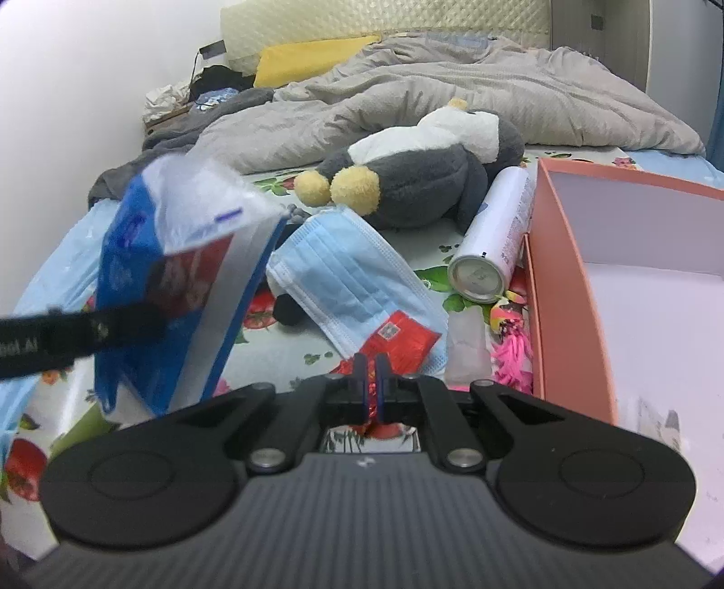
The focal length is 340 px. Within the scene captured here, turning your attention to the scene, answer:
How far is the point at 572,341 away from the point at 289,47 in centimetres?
185.3

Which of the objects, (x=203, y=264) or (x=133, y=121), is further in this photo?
(x=133, y=121)

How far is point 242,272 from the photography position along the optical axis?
0.493ft

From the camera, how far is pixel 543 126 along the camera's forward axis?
0.52 m

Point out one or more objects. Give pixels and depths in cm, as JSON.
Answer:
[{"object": "red foil packet", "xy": [398, 339], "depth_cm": 26.9}, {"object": "orange box", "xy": [566, 271], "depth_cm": 18.5}]

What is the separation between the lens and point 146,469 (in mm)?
45

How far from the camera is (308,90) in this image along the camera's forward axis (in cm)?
75.3

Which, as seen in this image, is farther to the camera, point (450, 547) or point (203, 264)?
point (203, 264)

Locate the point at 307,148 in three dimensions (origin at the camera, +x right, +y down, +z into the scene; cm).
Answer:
(-10.7, -23.4, 56.3)

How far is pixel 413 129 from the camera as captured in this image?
37.2cm

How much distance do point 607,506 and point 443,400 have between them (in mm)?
51

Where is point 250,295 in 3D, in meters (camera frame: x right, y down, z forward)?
(-0.057, 0.008, 0.156)

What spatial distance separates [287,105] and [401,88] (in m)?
0.35

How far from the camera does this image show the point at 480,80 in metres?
0.57

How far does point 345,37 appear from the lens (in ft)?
4.75

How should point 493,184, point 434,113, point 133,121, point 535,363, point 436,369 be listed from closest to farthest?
point 535,363 → point 436,369 → point 493,184 → point 434,113 → point 133,121

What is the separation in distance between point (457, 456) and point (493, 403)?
0.084ft

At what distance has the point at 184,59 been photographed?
4.958 feet
